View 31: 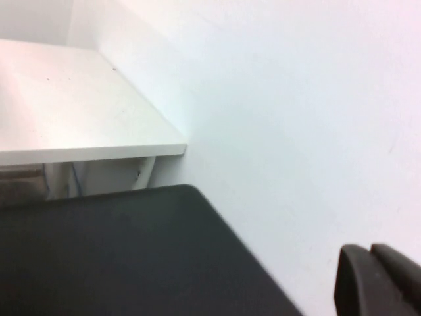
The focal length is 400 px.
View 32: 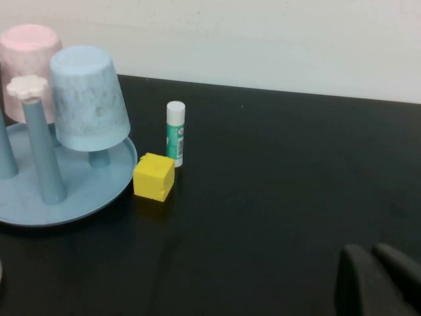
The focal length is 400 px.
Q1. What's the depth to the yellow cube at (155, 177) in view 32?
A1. 34.5 cm.

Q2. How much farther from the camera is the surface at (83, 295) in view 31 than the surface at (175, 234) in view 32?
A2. 22.0 cm.

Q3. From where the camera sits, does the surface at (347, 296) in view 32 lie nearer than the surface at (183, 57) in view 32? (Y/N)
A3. Y.

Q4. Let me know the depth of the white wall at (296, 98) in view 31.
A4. 64.4 cm.

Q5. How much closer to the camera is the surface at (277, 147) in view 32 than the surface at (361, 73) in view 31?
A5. 12.0 cm.

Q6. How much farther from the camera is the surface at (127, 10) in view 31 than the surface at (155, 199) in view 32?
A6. 66.2 cm.

